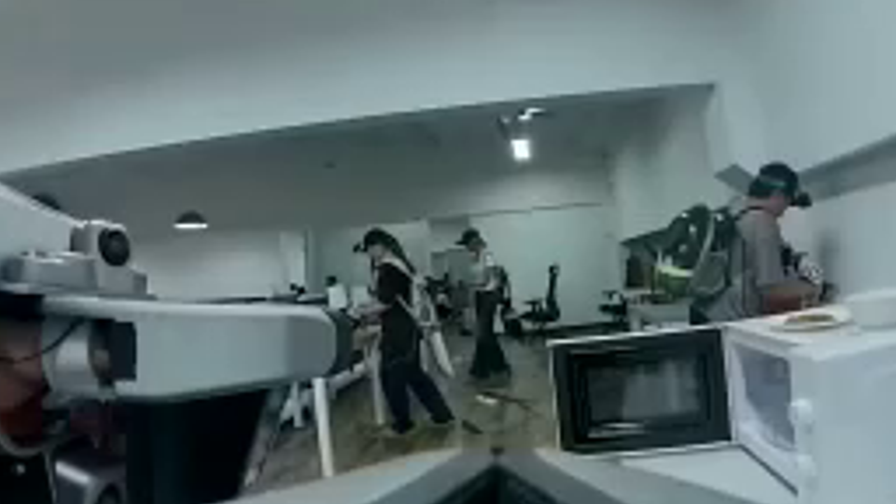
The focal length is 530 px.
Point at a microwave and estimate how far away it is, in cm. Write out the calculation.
Pixel: (631, 393)
Edges: (557, 402), (727, 383)
Apparent span = √((727 − 557)² + (402 − 383)²) = 171 px
True span ≈ 35.3 cm
Distance from the camera = focal length × true span ÷ apparent span = 530 × 35.3 ÷ 171 = 109.4 cm
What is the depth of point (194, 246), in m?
4.639
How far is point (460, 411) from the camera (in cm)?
418.7
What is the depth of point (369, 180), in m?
4.917
